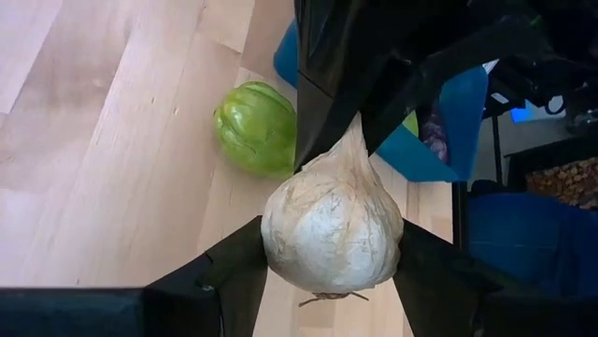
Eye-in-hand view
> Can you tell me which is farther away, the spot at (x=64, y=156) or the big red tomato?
Big red tomato not visible.
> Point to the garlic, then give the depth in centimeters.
(x=332, y=225), 7.6 cm
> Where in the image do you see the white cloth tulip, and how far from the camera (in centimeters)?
Not visible.
